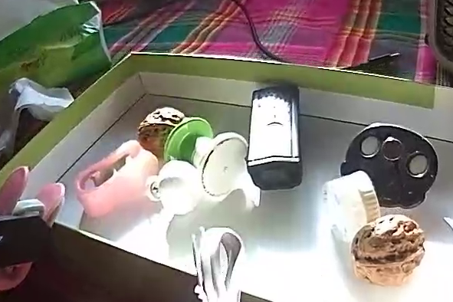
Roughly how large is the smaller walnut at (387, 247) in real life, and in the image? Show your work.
Physical size ≈ 2.7 cm
Endpoints: (387, 215), (387, 285)
Apparent size = 285 - 215 = 70 px
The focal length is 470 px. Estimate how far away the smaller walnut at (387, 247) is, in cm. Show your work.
Depth = focal length · physical size / apparent size = 470 · 2.7 / 70 = 18.1 cm
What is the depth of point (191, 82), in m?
0.300
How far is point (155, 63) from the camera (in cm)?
30.2
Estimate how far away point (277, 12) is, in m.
0.399
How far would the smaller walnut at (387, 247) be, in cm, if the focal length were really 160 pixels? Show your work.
Depth = focal length · physical size / apparent size = 160 · 2.7 / 70 = 6.2 cm
